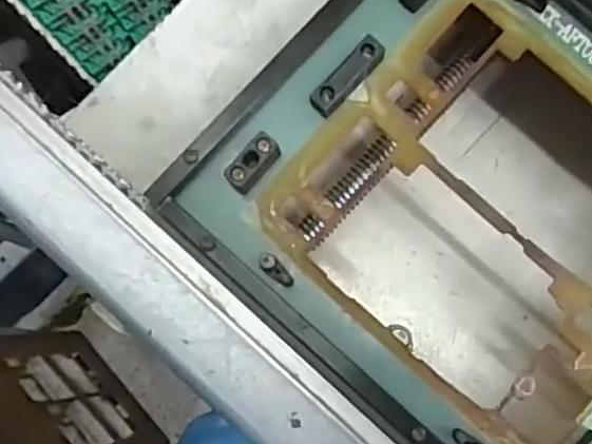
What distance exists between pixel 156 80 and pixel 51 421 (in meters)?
0.551

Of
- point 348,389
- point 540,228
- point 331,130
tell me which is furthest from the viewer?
point 540,228

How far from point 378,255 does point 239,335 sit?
5.87 inches

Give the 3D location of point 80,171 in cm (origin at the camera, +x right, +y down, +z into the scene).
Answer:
(-10.8, -2.4, 36.2)

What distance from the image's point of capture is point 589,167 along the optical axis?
42.6cm

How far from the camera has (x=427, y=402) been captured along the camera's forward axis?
1.047 ft

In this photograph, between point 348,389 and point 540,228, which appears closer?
point 348,389

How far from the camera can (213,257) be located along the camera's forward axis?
13.54 inches

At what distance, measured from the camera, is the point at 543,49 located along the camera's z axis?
35.4 centimetres

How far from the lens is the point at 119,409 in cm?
104.6

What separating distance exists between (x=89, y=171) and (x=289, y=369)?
14.6cm

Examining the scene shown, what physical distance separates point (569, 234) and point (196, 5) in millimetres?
305

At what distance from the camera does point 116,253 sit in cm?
34.5

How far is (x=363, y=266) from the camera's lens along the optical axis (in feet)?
1.474

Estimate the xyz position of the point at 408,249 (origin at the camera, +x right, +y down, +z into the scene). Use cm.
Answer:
(7.8, 2.0, 44.8)

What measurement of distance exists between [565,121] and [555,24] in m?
0.097

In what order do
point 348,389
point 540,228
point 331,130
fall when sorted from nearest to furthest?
point 348,389 < point 331,130 < point 540,228

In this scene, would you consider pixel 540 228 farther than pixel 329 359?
Yes

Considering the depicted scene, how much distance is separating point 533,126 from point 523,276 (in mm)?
107

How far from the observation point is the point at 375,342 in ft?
1.083

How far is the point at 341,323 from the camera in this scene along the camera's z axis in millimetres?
335

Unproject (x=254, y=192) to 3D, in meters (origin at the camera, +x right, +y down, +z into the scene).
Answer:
(-0.020, -0.014, 0.357)
